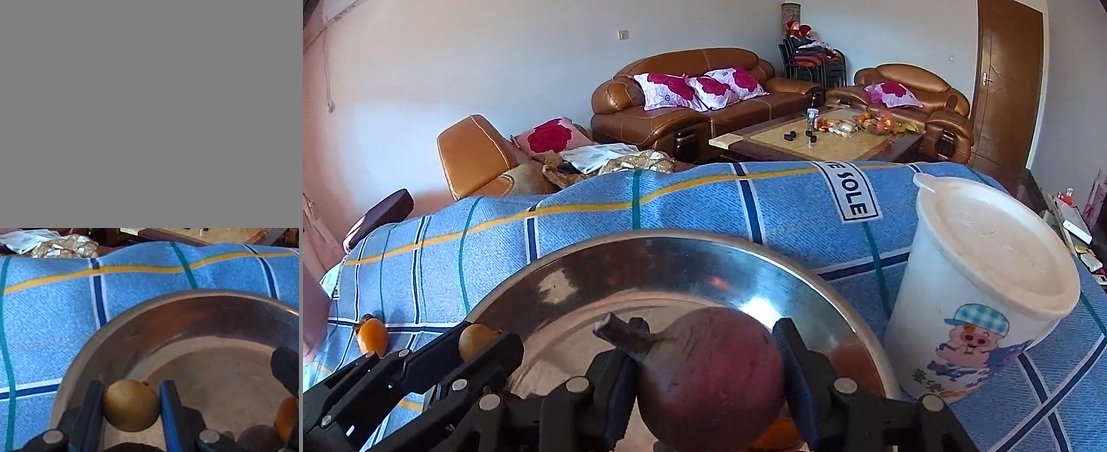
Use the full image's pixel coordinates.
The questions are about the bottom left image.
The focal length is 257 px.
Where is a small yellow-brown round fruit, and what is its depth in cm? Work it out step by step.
Position in the image: (131, 405)
Endpoints: (131, 379), (131, 432)
Span in the image = 432 - 379 = 53 px
True span ≈ 2.3 cm
Distance from the camera = focal length * true span / span in the image = 257 * 2.3 / 53 = 11.2 cm
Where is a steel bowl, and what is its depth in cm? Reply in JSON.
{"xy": [181, 310], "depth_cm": 18.8}
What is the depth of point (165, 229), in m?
1.386
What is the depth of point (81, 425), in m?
0.082
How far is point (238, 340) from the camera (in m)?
0.198
